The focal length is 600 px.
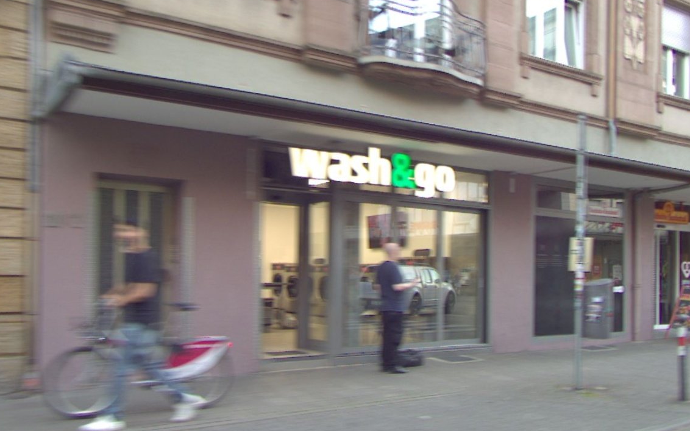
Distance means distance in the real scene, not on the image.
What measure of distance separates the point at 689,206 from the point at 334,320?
11.1 m

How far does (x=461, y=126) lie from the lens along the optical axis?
33.9ft

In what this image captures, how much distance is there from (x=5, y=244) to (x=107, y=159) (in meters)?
1.44

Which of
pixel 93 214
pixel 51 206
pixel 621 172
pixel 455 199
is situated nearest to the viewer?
pixel 51 206

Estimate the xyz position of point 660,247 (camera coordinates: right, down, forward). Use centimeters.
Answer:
(884, 90, 1819)

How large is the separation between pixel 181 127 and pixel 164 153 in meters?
0.41

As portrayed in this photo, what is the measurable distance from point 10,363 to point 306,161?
418 centimetres

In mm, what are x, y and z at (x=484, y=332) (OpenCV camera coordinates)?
(2310, 1881, 10257)

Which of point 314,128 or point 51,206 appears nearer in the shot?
point 51,206

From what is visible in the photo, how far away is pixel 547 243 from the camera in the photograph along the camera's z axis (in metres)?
11.4

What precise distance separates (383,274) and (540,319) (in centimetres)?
443

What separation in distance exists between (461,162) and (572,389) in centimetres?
409

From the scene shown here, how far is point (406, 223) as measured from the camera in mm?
12859

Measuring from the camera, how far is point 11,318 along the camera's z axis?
601 cm

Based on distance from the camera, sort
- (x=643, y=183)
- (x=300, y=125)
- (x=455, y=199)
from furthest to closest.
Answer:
(x=643, y=183) > (x=455, y=199) > (x=300, y=125)

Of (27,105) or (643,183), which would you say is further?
(643,183)

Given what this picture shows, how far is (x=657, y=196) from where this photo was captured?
1465 cm

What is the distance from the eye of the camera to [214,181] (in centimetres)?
753

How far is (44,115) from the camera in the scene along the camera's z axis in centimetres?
632

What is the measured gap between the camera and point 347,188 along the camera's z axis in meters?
8.69

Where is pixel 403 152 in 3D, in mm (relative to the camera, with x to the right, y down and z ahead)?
(795, -852, 8726)

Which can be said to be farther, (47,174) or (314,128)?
(314,128)

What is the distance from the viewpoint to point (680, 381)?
25.9 ft
